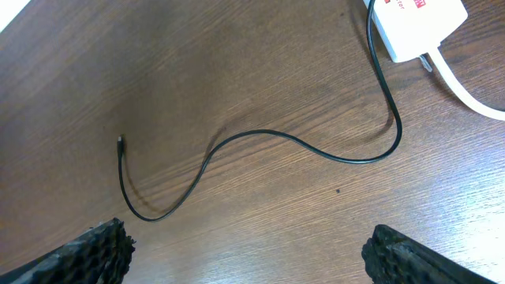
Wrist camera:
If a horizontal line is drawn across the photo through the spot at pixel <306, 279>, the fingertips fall above it.
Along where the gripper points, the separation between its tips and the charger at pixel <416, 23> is 19.5 cm.
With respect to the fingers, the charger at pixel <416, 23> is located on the right.
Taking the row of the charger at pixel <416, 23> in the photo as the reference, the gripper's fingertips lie below it.
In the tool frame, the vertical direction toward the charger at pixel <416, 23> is up.
